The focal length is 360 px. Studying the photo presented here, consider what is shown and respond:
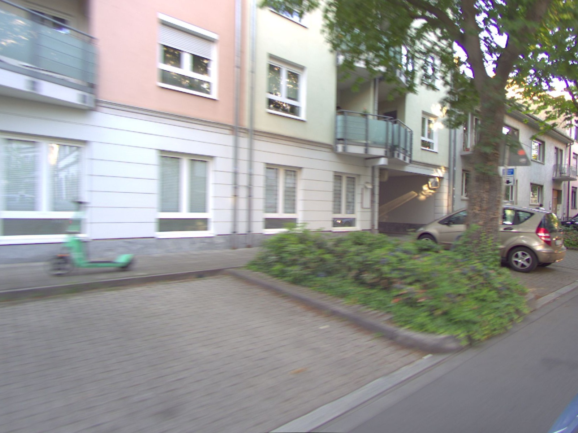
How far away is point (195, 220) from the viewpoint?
923 centimetres

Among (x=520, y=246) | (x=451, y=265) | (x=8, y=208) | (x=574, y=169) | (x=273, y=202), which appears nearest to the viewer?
(x=451, y=265)

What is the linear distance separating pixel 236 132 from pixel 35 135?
4300 mm

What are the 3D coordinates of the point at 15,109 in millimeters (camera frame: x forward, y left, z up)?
(6796, 5019, 1905)

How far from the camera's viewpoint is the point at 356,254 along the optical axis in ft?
18.4

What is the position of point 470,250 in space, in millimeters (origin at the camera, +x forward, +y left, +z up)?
(5716, -2948, -531)

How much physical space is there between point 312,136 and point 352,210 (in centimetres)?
320

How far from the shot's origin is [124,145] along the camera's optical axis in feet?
26.1

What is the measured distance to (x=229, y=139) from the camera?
9573mm

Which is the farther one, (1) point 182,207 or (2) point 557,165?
(2) point 557,165

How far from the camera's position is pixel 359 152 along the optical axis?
1215 centimetres

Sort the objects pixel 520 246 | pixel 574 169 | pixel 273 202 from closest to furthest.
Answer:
pixel 520 246 → pixel 273 202 → pixel 574 169

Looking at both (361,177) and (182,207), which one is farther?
(361,177)

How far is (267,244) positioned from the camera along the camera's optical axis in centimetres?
678

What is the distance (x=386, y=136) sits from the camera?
12380mm

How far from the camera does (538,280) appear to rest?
7.53 metres

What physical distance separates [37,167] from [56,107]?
1203mm

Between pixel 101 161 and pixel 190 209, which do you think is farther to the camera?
pixel 190 209

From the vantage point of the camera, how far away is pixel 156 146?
842cm

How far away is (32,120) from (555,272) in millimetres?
11811

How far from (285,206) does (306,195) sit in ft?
2.49

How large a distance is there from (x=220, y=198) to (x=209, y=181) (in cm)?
52

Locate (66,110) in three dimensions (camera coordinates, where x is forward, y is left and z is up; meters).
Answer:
(7.30, 4.41, 2.03)
